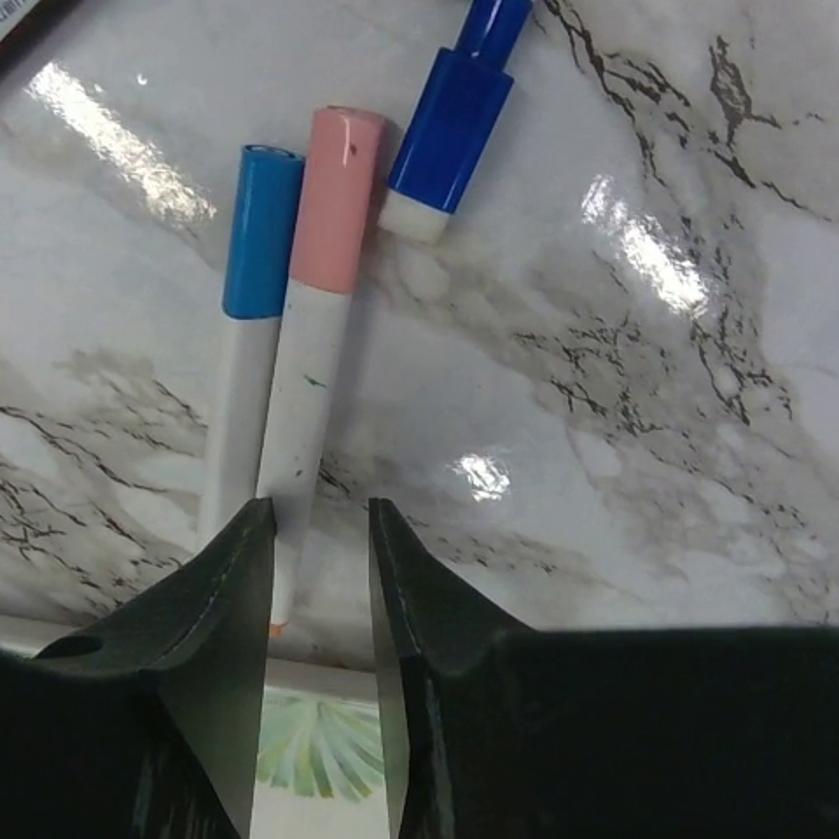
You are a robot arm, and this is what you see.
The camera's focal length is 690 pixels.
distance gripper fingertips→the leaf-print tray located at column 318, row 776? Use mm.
The leaf-print tray located at column 318, row 776 is located 102 mm from the end effector's fingertips.
